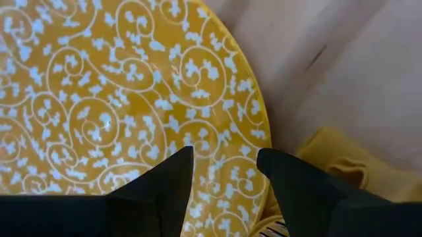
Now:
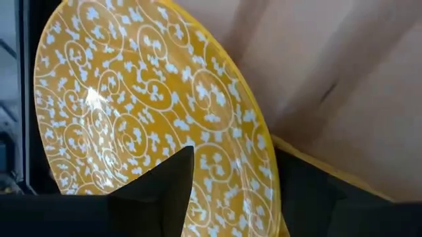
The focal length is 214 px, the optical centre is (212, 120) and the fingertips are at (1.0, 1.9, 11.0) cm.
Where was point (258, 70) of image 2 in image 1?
[245, 42]
